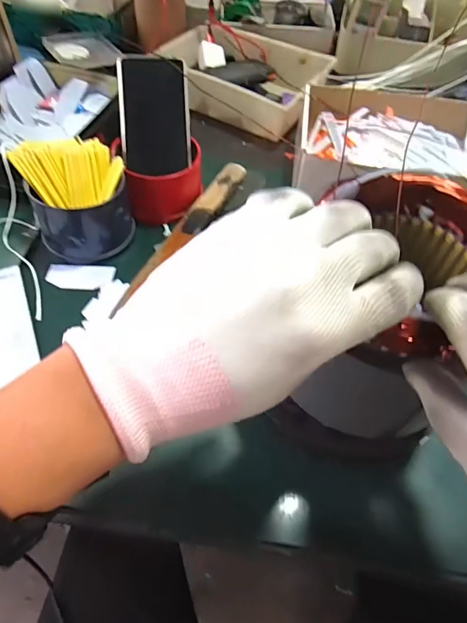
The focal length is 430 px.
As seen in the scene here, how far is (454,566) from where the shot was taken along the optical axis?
0.318m

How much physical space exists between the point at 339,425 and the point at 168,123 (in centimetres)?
38.9

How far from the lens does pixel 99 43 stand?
71.1 cm

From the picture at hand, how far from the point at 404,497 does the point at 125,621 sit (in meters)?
0.334

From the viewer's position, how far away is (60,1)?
2.344 ft

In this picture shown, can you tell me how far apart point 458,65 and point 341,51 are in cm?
19.4

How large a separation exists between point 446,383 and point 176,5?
2.510 ft

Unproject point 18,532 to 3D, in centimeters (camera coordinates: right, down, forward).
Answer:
(-8.5, 8.8, 17.0)

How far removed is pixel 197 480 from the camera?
0.345 m

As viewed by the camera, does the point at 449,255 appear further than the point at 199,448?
No

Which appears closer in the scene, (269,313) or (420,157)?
(269,313)

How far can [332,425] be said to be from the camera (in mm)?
330

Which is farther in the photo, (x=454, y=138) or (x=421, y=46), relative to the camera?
(x=421, y=46)

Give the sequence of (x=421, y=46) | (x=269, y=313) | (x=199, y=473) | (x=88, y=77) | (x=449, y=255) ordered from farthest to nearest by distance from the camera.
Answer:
(x=421, y=46) → (x=88, y=77) → (x=199, y=473) → (x=449, y=255) → (x=269, y=313)

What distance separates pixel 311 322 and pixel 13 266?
0.393 m

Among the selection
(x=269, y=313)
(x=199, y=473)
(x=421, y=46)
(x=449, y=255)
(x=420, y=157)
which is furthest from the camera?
(x=421, y=46)

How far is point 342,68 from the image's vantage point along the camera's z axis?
75.2cm

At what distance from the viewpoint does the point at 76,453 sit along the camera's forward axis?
0.167 m

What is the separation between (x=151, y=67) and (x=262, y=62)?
0.283 m

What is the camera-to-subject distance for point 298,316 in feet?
0.563

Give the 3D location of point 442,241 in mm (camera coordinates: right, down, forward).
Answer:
(152, -51, 311)

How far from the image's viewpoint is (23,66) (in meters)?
0.582

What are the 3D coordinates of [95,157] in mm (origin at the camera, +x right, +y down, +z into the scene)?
(-147, -165, 456)
